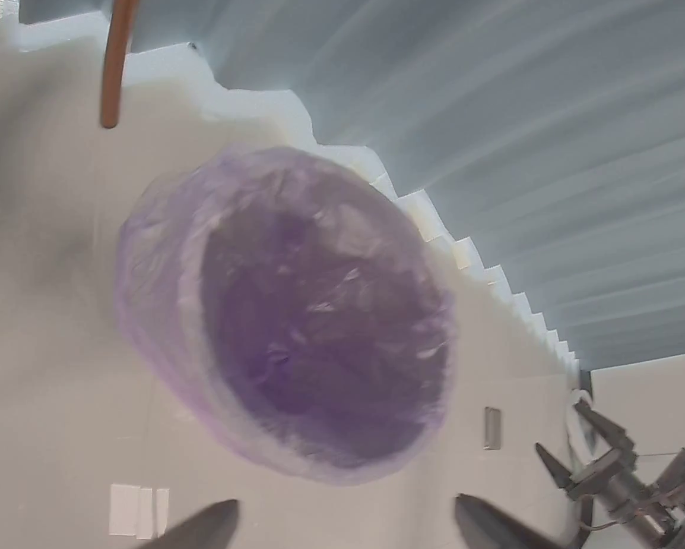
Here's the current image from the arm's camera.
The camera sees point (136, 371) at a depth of 29.3 cm.
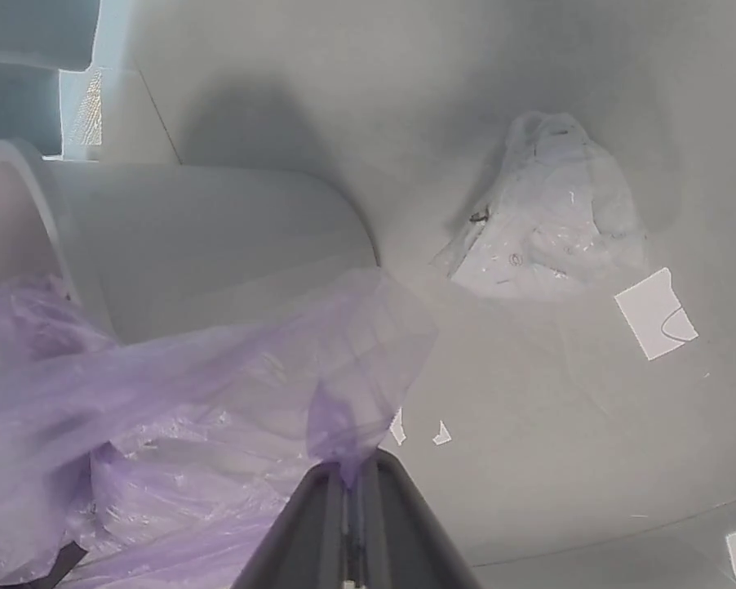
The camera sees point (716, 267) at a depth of 20.8 cm.
